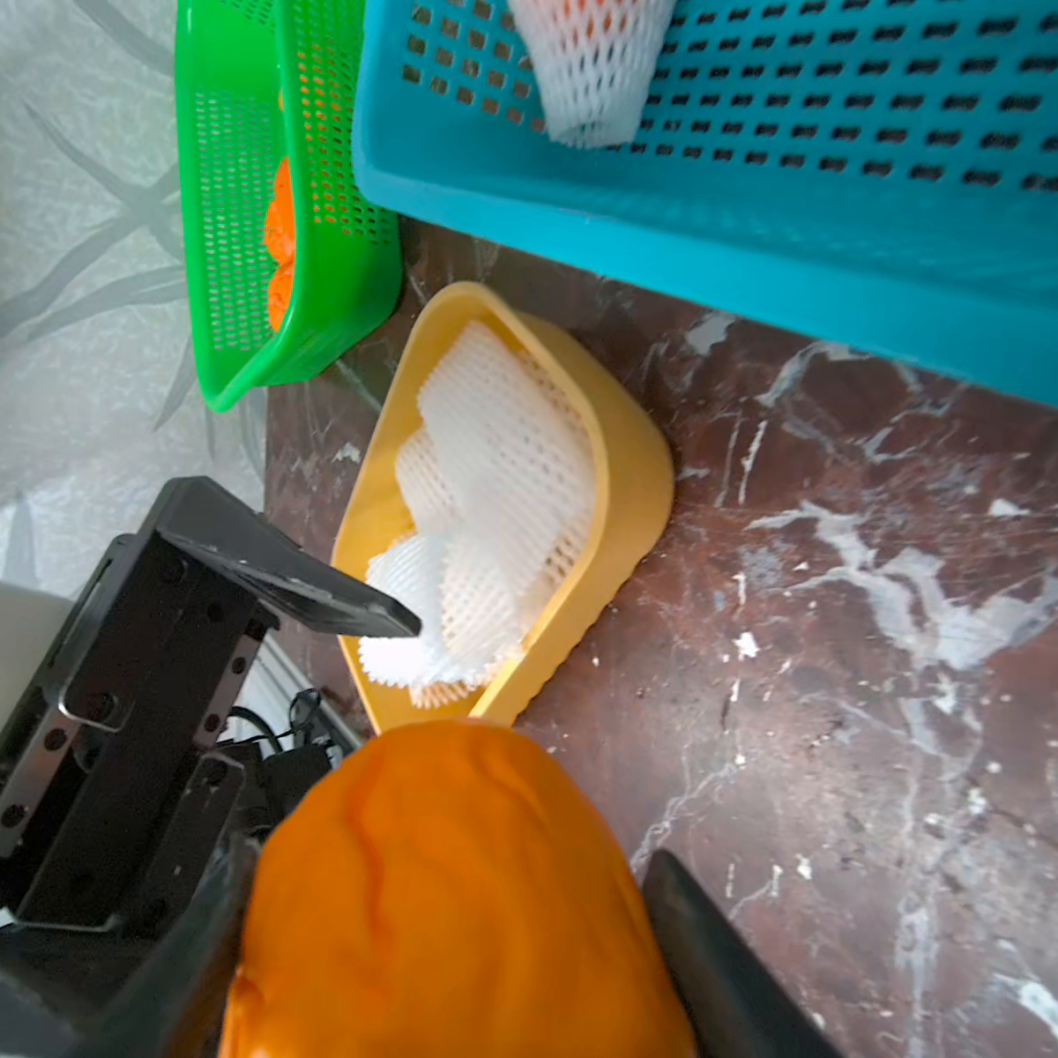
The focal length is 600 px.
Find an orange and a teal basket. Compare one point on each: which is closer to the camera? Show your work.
Orange: at (446, 923), depth ≈ 6.7 cm
Teal basket: at (1005, 192), depth ≈ 17.6 cm
Comparison: 6.7 < 17.6
Closer to the camera: orange
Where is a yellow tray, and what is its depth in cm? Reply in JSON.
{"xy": [629, 450], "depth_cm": 23.4}
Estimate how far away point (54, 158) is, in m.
0.583
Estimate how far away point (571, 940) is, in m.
0.068
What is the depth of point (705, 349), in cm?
25.7
